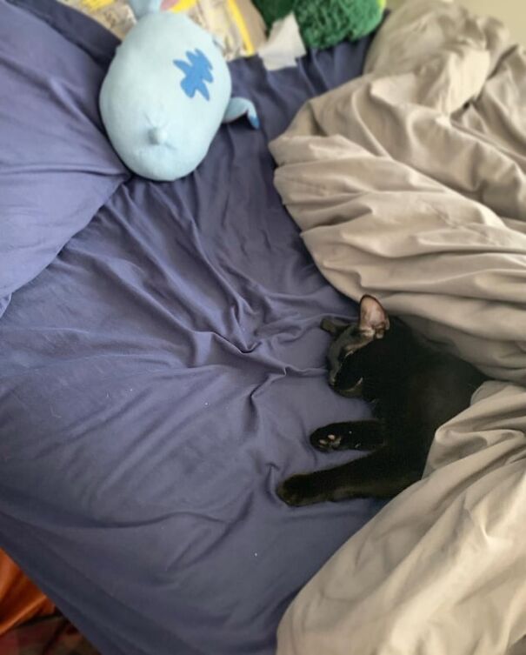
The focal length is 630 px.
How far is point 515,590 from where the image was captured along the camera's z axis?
63 centimetres

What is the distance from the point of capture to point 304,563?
0.76 meters

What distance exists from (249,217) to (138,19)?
0.49 m

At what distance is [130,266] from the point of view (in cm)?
108

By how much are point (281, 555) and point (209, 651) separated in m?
0.13

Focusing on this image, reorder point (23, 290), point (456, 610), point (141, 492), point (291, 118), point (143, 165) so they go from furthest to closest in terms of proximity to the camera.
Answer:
point (291, 118)
point (143, 165)
point (23, 290)
point (141, 492)
point (456, 610)

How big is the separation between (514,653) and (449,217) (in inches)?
25.9

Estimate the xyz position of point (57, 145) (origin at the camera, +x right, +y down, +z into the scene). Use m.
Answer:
(-0.36, -0.32, 1.09)

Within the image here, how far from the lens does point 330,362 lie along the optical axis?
3.28ft

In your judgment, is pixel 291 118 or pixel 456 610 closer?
pixel 456 610

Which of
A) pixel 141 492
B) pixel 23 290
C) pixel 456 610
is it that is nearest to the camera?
pixel 456 610

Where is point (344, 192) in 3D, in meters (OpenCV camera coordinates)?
(0.15, -0.25, 1.16)

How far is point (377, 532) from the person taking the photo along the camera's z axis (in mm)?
726

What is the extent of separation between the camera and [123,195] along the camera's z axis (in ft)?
3.99

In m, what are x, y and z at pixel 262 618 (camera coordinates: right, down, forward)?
(0.00, 0.33, 0.71)

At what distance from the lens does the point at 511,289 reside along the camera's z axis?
35.8 inches

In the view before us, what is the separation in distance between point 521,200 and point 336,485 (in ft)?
2.09

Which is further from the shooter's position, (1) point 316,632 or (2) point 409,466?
(2) point 409,466

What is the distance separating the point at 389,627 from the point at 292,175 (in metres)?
0.85

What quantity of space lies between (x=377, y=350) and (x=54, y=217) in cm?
58

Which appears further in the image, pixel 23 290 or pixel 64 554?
pixel 23 290

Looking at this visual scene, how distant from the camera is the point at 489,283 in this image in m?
0.93

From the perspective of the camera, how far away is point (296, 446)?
886 mm
